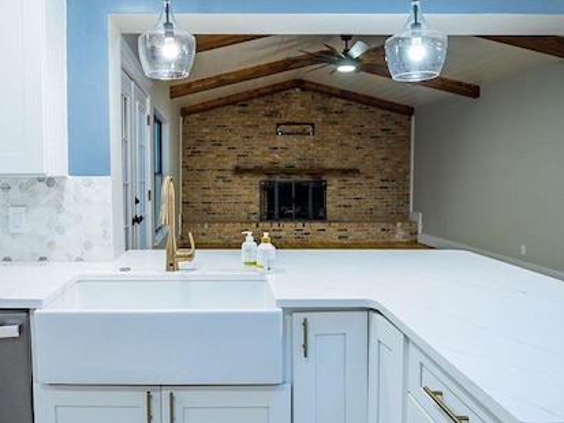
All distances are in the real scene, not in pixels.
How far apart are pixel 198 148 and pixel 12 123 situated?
849cm

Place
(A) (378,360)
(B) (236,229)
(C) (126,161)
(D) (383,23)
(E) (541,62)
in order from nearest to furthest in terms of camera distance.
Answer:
1. (A) (378,360)
2. (D) (383,23)
3. (C) (126,161)
4. (E) (541,62)
5. (B) (236,229)

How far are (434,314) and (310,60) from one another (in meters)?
5.81

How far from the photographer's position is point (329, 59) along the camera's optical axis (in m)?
6.84

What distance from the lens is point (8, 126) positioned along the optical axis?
7.30 feet

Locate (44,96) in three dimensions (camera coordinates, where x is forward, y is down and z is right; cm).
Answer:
(224, -45, -92)

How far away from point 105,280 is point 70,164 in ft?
1.97

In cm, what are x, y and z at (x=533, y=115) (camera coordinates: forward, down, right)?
(706, -114, 299)

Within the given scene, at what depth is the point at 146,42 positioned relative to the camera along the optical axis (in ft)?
6.78

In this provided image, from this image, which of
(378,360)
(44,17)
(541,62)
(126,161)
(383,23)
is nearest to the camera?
(378,360)

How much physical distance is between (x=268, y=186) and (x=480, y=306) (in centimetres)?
919

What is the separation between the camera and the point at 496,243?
785cm

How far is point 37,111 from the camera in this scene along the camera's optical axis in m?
2.23

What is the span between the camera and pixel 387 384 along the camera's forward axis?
168cm

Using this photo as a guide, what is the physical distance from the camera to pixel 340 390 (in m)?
1.84

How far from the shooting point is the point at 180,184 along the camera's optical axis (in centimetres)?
1053

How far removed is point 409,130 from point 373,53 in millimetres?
4478

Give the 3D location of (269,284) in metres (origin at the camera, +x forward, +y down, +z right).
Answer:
(2.05, 0.26, -0.04)

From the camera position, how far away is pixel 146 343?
176 centimetres

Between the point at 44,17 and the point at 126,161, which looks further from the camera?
the point at 126,161

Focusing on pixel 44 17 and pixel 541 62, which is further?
pixel 541 62

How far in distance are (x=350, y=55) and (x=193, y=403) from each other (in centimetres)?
557

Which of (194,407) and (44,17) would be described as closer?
(194,407)
